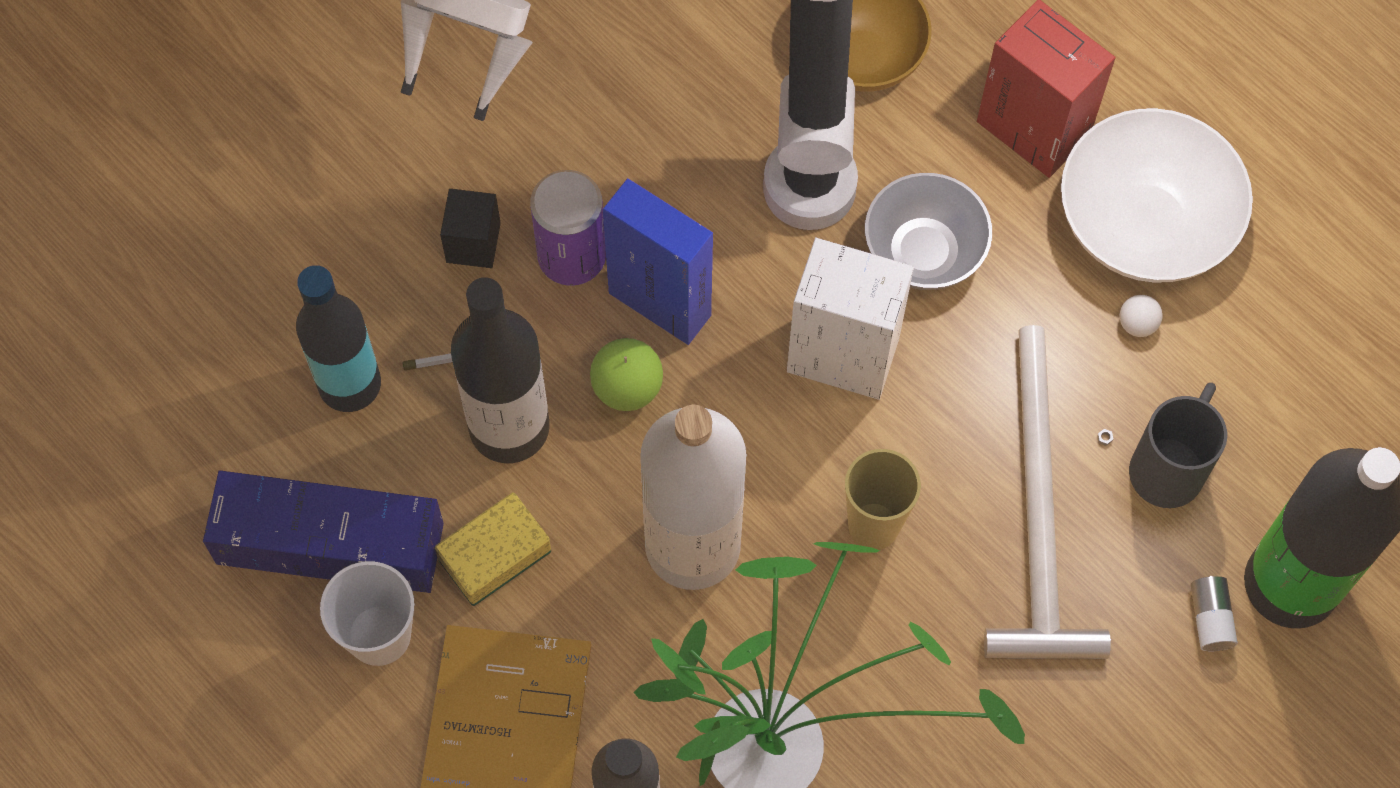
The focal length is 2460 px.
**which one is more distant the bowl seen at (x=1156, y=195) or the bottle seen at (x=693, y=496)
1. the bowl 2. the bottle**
1. the bowl

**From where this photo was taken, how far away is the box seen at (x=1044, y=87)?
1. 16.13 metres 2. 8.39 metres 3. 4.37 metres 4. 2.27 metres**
4. 2.27 metres

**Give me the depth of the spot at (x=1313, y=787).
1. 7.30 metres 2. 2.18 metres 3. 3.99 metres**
2. 2.18 metres

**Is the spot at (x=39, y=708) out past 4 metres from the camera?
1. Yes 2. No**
2. No

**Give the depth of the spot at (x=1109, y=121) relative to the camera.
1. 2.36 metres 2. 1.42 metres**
1. 2.36 metres

